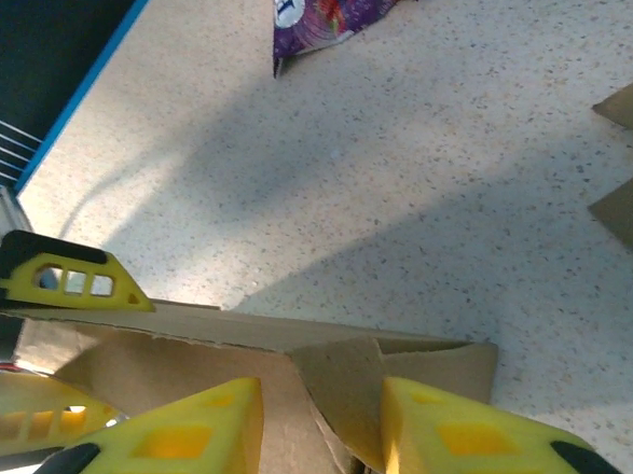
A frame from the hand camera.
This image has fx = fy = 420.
Query: How far back from the lens is the surface at (504, 111)? Answer in millimetres. No need to be exact. Digits only.
Result: 271
Query: What's the front-to-back distance from the surface at (203, 455) to the surface at (50, 372), relative to the camera? Answer in millimetres. No need to be exact. Digits only.
Result: 122
Query: How far off is the surface at (296, 45) from the surface at (587, 433)? Answer in millimetres. No need to be exact. Digits only.
Result: 343
Query: Pick the nearer of the surface at (587, 433) and the surface at (424, 321).
Result: surface at (587, 433)
Query: In this picture, how far from the camera is the surface at (363, 209)? Answer in millimetres. No need to be exact. Digits only.
Result: 301
Query: What's the z-distance of the surface at (296, 45) from the camera? Answer in millimetres. No need to be exact. Digits only.
Result: 368
